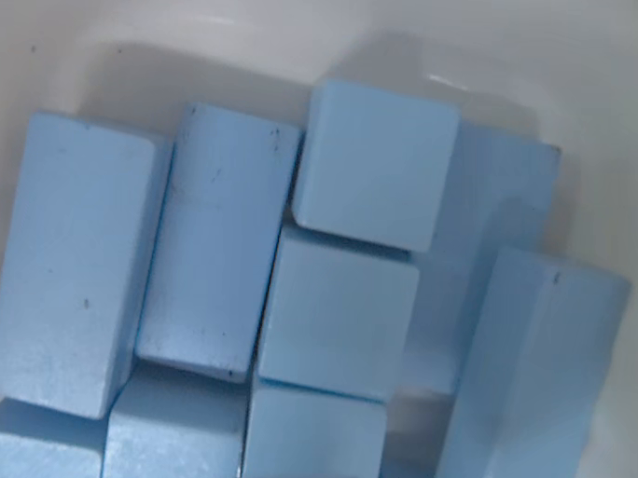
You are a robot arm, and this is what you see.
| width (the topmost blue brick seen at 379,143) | 0.03 meters |
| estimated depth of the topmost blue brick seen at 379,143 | 0.14 meters |
